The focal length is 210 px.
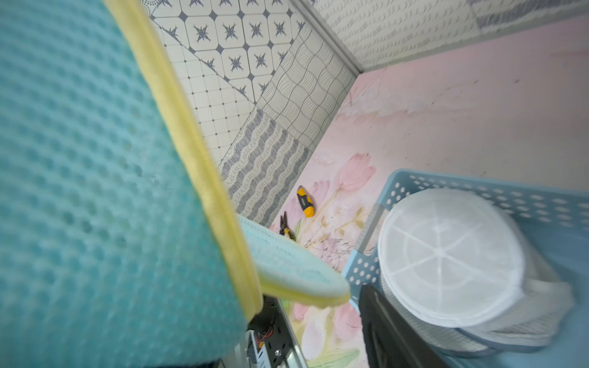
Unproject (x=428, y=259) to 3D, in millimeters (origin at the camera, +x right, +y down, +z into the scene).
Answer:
(191, 104, 289)

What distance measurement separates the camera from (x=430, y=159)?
397mm

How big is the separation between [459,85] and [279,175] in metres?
0.562

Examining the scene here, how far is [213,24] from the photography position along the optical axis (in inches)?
23.71

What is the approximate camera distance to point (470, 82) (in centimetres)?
40.5

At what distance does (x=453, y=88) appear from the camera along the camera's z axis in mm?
430

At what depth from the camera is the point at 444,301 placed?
0.807ft

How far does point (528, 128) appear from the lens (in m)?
0.301

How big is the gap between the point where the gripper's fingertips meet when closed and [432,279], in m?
0.265

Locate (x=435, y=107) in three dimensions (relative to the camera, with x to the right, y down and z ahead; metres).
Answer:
(0.309, -0.145, 0.442)

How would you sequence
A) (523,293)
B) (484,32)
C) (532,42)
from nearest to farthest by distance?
(523,293), (532,42), (484,32)

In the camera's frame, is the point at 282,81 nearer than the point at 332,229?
No

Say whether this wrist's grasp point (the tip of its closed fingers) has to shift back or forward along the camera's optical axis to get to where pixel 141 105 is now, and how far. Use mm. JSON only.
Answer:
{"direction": "back", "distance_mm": 46}

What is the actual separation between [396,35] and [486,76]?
28.4cm

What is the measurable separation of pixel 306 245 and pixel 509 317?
39.9cm

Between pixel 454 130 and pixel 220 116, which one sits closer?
pixel 454 130

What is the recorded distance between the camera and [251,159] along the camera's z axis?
734 mm

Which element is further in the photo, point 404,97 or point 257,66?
point 257,66

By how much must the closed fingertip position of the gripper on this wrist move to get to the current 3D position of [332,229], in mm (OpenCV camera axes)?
(102, 64, 418)

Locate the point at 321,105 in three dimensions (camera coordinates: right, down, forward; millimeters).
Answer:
(117, -267, 794)

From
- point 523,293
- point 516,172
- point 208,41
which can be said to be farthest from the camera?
point 208,41

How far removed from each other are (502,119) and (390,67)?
37.7cm

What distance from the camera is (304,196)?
64.7 centimetres

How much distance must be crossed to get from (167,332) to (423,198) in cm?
35.2

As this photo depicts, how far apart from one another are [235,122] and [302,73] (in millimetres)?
294

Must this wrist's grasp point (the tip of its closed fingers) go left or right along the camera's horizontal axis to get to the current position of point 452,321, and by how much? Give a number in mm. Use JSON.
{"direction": "right", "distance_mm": 179}

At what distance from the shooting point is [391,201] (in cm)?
34.7
